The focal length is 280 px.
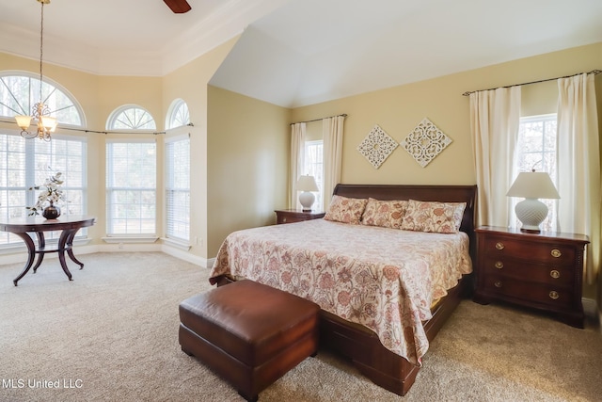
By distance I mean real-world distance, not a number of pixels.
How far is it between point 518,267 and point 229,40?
4376 millimetres

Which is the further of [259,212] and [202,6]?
[259,212]

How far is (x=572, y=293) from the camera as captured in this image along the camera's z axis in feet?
8.45

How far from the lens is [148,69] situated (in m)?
5.04

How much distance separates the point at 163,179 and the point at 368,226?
3768mm

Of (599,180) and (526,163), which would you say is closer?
(599,180)

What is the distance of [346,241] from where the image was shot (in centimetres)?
257

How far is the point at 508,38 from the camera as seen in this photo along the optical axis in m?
3.16

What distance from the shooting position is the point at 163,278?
3.77m

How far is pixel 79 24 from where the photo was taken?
4023 mm

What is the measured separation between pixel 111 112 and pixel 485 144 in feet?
19.4

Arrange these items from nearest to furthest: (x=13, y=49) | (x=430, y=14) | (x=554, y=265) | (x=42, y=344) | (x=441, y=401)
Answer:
(x=441, y=401), (x=42, y=344), (x=554, y=265), (x=430, y=14), (x=13, y=49)

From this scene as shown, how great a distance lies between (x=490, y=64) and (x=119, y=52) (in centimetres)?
572

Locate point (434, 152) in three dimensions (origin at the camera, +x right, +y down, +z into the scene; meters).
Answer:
(1.82, -0.66, 3.86)

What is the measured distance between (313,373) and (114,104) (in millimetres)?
5465

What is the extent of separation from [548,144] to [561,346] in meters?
2.14

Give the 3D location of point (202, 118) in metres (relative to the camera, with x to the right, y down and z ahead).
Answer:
(-1.49, -1.25, 4.27)

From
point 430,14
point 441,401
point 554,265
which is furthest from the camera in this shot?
point 430,14

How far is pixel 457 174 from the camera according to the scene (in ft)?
12.2

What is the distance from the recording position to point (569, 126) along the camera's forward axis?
2893mm

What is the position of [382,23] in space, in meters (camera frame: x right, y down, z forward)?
(1.02, -2.24, 3.55)

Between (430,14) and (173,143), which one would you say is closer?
(430,14)

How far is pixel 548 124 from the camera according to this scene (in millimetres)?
3166
